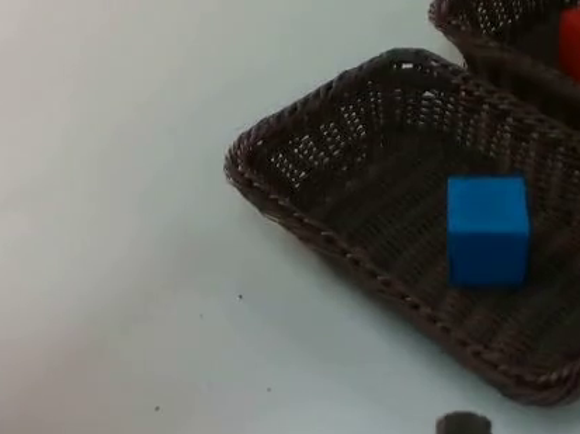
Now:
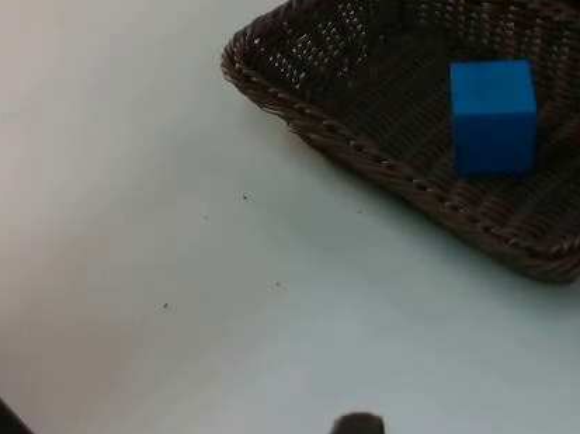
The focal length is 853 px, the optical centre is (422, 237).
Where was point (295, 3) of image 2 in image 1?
[299, 106]
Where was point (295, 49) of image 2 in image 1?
[297, 150]
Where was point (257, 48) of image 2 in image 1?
[260, 149]
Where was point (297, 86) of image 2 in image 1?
[296, 185]
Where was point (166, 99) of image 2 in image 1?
[167, 189]
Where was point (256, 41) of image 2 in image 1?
[259, 143]
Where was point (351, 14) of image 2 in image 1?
[353, 116]
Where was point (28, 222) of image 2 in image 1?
[24, 313]
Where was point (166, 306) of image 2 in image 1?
[156, 409]
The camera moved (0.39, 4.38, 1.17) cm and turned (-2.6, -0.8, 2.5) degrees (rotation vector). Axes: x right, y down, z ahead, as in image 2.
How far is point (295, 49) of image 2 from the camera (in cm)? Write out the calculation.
In image 1: (297, 150)
Lens distortion: small
Corrected for the turn = (297, 150) rotated by (2.6, 0.8, -2.5) degrees = (304, 116)
Parallax in y = 116 - 49 = 67 px
Pixels from centre = 116 - 237 = -121 px
Depth = (focal length * move down - pixels from centre * move ahead) / parallax = (853 * 4.38 - (-121) * 1.17) / 67 = (3736.14 - (-141.57)) / 67 = 3877.71 / 67 = 57.9 cm
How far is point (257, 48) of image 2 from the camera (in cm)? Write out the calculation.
In image 1: (260, 149)
Lens distortion: small
Corrected for the turn = (260, 149) rotated by (2.6, 0.8, -2.5) degrees = (267, 117)
Parallax in y = 117 - 48 = 69 px
Pixels from centre = 117 - 237 = -120 px
Depth = (focal length * move down - pixels from centre * move ahead) / parallax = (853 * 4.38 - (-120) * 1.17) / 69 = (3736.14 - (-140.4)) / 69 = 3876.54 / 69 = 56.2 cm
